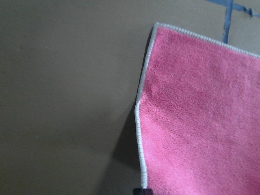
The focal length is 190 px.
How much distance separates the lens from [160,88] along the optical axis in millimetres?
242

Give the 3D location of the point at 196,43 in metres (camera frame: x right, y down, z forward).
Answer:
(0.092, -0.076, 0.262)

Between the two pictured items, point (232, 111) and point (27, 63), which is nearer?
point (27, 63)

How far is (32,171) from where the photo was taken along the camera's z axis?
0.702 ft

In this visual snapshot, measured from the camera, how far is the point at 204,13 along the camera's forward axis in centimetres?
27.1

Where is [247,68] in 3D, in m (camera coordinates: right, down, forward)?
(0.168, -0.044, 0.269)

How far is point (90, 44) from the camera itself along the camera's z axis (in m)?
0.24

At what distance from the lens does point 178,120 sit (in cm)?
23.8

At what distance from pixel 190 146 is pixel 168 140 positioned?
0.096 feet

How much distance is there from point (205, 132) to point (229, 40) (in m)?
0.14

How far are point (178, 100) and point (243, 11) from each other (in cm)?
17.7

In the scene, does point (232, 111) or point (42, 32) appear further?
point (232, 111)

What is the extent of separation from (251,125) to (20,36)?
317 mm

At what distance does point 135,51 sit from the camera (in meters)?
0.25

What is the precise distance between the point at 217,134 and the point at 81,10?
23.5 cm

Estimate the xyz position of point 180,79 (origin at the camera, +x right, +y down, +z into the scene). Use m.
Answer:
(0.066, -0.025, 0.247)

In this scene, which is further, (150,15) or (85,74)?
(150,15)

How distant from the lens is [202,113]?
245 mm

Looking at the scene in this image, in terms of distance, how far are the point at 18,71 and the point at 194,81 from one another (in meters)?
0.22

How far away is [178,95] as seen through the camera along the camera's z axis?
0.24m

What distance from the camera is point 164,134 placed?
231 mm
